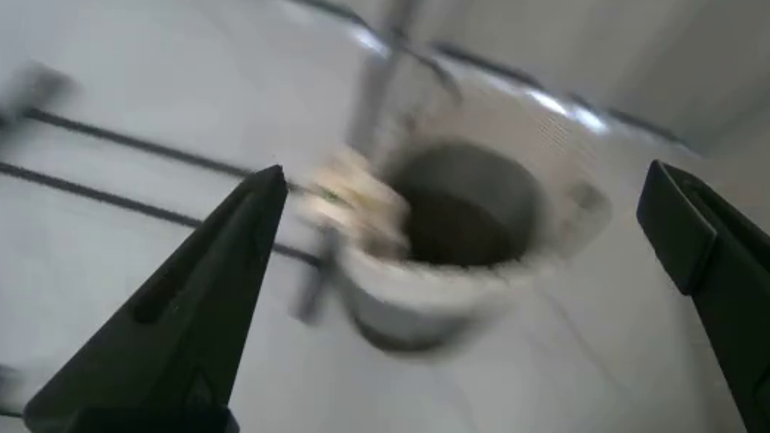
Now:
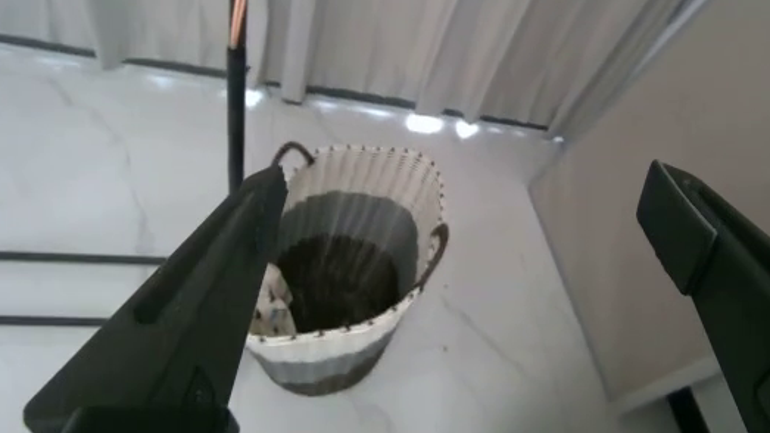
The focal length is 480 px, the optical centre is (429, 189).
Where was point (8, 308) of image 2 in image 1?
[128, 193]
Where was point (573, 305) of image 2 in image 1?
[691, 333]
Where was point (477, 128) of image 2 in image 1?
[602, 118]
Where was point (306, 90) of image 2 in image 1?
[438, 49]
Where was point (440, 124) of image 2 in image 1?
[569, 110]
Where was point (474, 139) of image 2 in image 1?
[598, 128]
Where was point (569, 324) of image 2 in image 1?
[683, 353]
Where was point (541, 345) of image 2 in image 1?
[649, 367]
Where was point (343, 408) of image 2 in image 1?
[427, 377]
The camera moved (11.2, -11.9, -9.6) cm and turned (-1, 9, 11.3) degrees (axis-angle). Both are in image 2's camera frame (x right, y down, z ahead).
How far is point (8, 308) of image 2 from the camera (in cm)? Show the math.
Match in image 1: (128, 193)
Lens distortion: too large to triangulate
Depth by eye ≈ 100.3 cm
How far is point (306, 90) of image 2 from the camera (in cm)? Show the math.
Match in image 1: (438, 49)
Lens distortion: small
Without the rotation = (438, 49) rotated by (1, -9, -11.3) degrees = (333, 46)
Parallax in y = 46 - 90 = -44 px
Pixels from centre = 46 - 189 = -143 px
Depth = (focal length * move down - pixels from centre * move ahead) / parallax = (480 * (-11.9) - (-143) * (-9.6)) / (-44) = (-5712 - 1372.8) / (-44) = -7084.8 / (-44) = 161.0 cm
